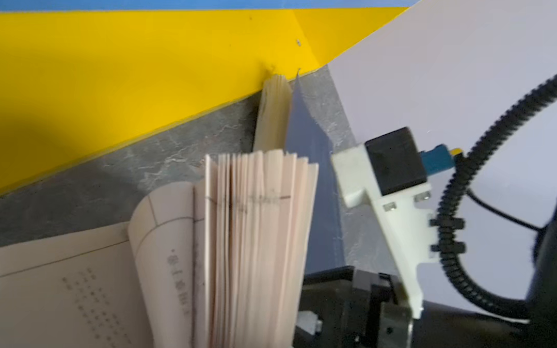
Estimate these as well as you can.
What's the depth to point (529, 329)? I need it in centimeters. 16.8
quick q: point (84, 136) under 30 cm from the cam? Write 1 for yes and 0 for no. 1
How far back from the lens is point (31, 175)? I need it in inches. 6.1
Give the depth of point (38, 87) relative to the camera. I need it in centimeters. 17.0
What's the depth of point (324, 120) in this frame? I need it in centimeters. 46.5
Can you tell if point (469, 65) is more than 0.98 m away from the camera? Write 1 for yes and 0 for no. 0
